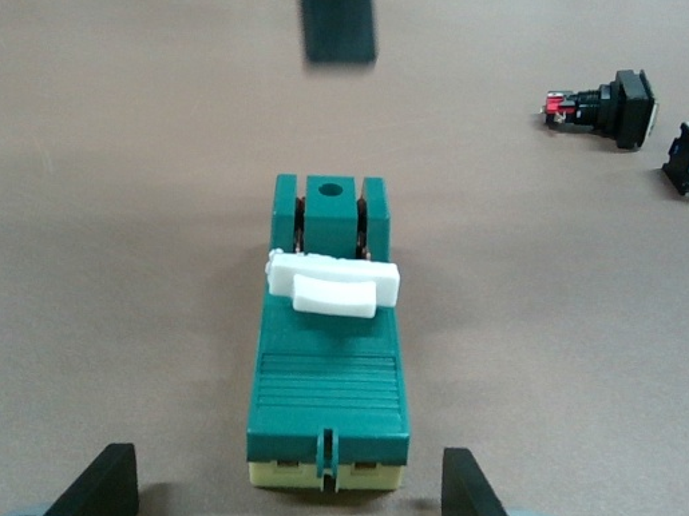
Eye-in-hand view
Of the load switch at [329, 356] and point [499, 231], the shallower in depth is the load switch at [329, 356].
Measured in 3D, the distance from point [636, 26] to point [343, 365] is 58 centimeters.
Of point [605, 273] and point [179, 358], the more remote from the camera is point [605, 273].
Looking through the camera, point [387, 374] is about 15 centimeters away.
